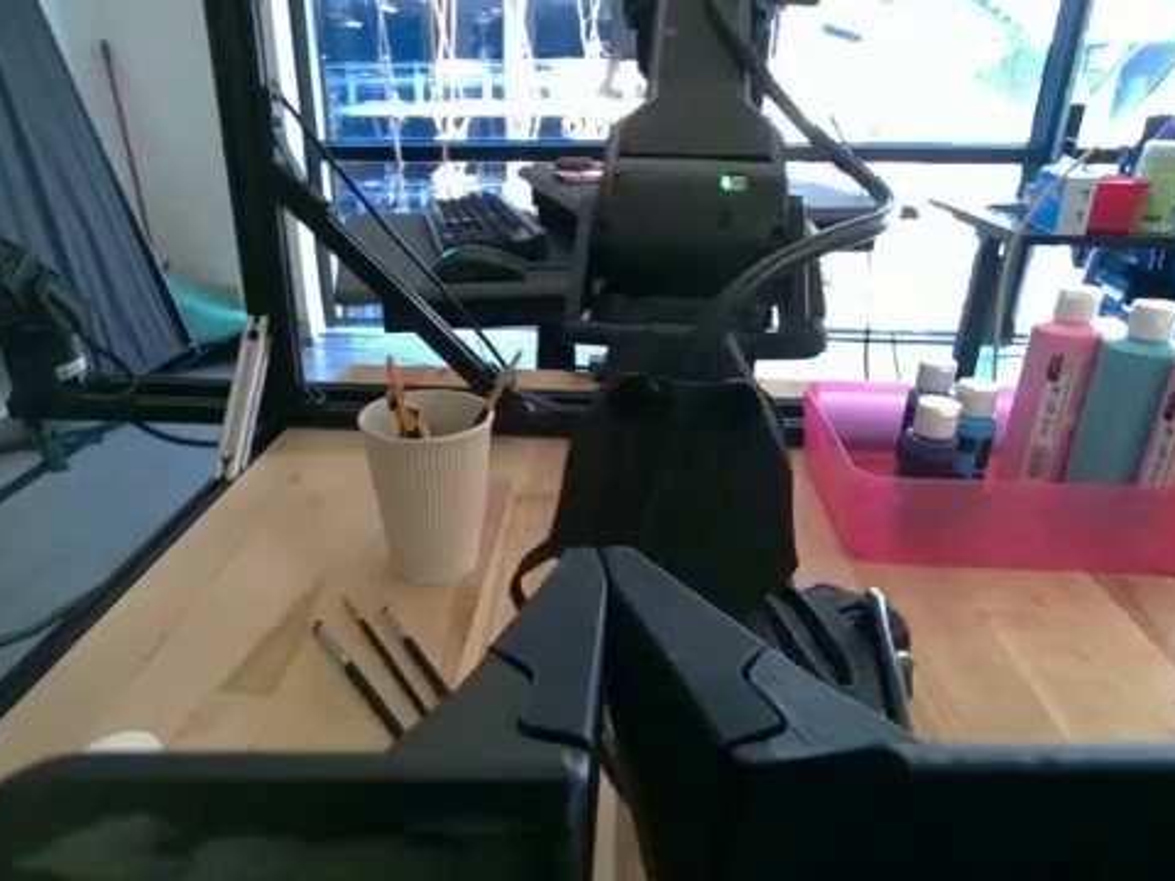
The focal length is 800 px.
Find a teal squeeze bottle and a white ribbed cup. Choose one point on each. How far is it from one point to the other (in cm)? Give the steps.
Teal squeeze bottle: at (1139, 358), depth ≈ 51.2 cm
White ribbed cup: at (432, 473), depth ≈ 47.0 cm
Offset in the image plane ≈ 45.9 cm
Depth offset = 51.2 − 47.0 = 4.2 cm
Total distance = √(offset in the image plane² + depth offset²) = √(45.9² + 4.2²) = 46.1 cm
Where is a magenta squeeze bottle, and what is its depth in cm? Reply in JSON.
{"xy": [1063, 346], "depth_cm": 55.5}
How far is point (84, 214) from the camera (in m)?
2.808
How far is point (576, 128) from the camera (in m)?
3.444
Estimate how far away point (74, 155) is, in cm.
277.5
